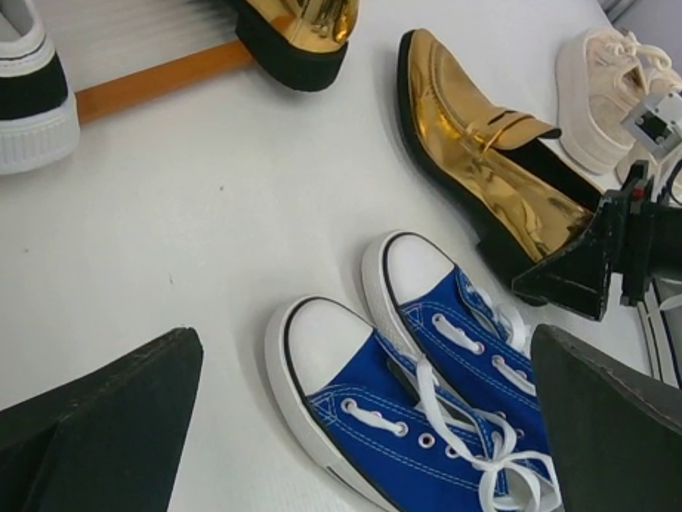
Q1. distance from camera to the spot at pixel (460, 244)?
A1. The camera is separated from the spot at pixel (460, 244) by 51.1 cm.

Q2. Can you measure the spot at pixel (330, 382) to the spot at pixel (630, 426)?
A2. The estimated distance from the spot at pixel (630, 426) to the spot at pixel (330, 382) is 26.8 cm.

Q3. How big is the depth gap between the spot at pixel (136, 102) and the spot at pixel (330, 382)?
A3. The spot at pixel (136, 102) sits deeper in the scene than the spot at pixel (330, 382), by 6.7 cm.

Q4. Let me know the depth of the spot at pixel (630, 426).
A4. The distance between the camera and the spot at pixel (630, 426) comes out to 9.0 cm.

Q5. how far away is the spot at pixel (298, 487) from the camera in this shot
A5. In this image, the depth of the spot at pixel (298, 487) is roughly 35.1 cm.

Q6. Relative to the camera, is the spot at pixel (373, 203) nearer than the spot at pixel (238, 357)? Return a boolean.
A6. False

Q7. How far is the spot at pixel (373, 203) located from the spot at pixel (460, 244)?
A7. Measured point to point, the spot at pixel (373, 203) and the spot at pixel (460, 244) are 8.8 cm apart.

